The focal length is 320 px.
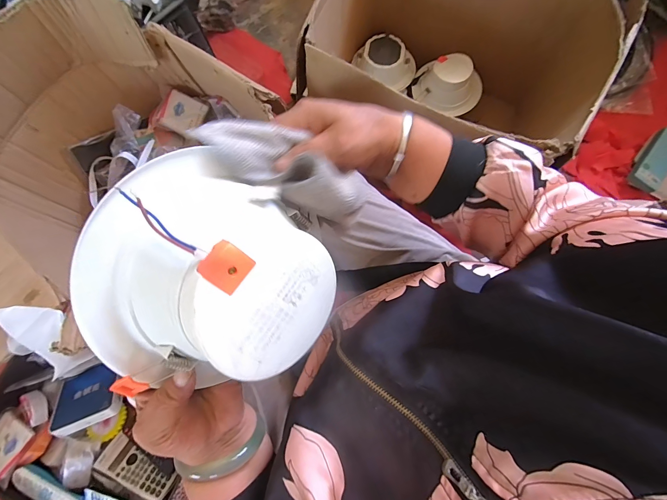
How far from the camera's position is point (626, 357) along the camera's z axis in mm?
142

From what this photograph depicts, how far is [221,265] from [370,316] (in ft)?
0.44

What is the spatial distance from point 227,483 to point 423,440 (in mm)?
172

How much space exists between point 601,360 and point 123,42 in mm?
797

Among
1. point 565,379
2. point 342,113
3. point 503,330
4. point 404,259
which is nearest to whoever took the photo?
point 565,379

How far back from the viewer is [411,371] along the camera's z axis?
0.22m

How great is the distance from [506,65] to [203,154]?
0.96m

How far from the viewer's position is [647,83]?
3.221 ft

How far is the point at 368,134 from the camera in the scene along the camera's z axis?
0.852 feet

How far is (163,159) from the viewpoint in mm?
198

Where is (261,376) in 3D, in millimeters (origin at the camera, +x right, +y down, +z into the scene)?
(-45, 79, 200)

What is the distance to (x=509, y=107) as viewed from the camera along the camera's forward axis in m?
0.93

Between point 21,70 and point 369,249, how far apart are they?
0.65 metres

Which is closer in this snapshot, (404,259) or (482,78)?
(404,259)

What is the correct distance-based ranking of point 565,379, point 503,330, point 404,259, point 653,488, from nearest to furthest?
point 653,488
point 565,379
point 503,330
point 404,259

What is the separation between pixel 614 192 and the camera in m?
0.87

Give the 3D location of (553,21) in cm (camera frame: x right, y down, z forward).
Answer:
(50.0, -51.9, 72.7)

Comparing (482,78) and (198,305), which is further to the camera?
(482,78)

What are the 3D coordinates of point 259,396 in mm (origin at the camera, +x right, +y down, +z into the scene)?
(-92, 181, 395)

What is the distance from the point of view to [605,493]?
0.400 feet

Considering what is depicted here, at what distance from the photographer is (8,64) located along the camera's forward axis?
1.688ft

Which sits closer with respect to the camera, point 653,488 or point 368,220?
point 653,488

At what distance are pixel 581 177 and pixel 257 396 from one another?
999 millimetres
